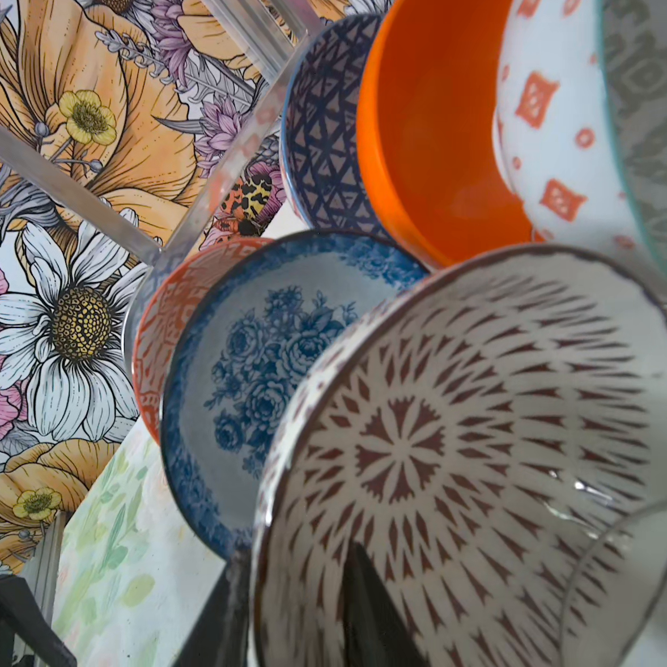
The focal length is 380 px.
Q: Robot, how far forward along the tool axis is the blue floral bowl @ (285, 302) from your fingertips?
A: That'd be 9.3cm.
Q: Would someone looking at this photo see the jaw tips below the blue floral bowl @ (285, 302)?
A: Yes.
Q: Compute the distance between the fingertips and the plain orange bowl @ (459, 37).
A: Estimated at 18.7cm.
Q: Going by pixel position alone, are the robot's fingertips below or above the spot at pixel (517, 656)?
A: In the photo, the robot's fingertips are above the spot at pixel (517, 656).
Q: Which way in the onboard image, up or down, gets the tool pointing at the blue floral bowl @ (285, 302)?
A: It's up.
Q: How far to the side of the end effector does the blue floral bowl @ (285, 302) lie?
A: From here, 0.2cm left.
